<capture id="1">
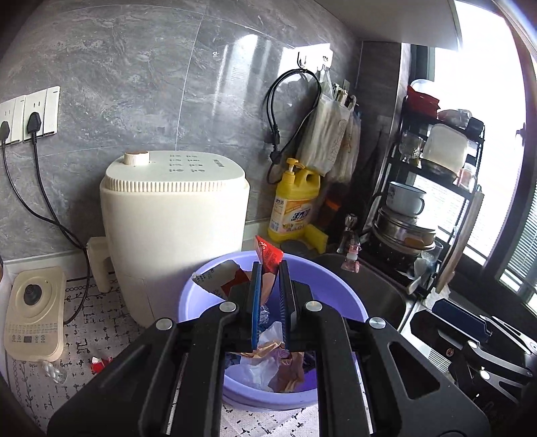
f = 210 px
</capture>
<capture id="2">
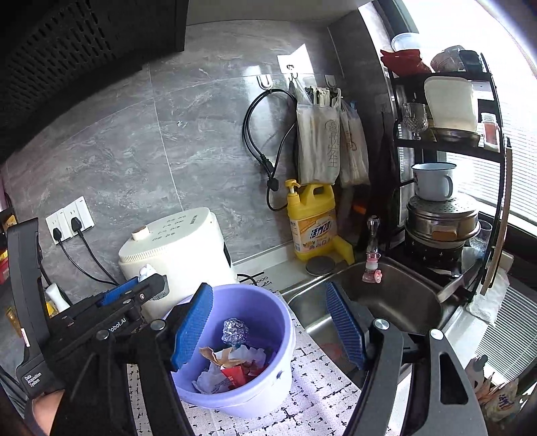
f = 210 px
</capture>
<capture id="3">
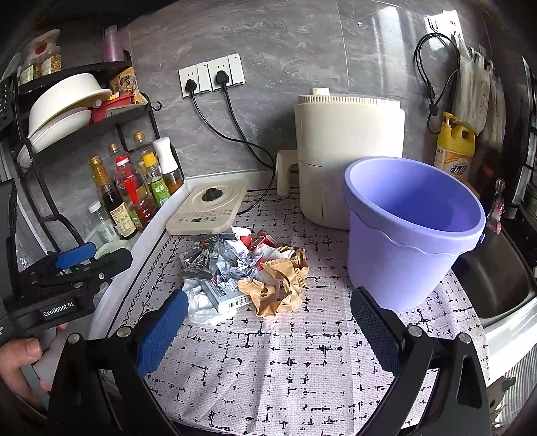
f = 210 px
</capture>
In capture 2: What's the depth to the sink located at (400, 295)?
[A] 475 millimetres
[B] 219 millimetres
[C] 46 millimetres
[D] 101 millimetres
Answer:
[A]
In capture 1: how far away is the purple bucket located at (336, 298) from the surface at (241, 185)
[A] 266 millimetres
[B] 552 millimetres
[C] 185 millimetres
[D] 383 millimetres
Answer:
[C]
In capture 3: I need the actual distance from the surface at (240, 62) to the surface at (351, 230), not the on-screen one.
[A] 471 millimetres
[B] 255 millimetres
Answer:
[A]
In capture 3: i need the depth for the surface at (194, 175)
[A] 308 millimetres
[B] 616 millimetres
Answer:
[B]
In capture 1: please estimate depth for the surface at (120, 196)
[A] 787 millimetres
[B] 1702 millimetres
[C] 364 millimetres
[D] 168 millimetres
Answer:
[D]
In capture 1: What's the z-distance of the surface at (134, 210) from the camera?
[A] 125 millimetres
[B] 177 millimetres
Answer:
[B]
